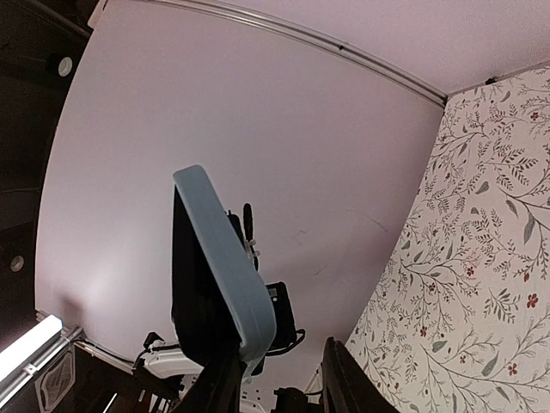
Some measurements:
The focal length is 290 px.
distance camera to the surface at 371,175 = 0.667 metres.
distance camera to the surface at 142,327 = 0.724 metres.
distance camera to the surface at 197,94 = 0.633 metres.
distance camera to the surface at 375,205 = 0.679 metres.
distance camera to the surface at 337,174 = 0.667 metres.
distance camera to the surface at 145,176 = 0.660 metres.
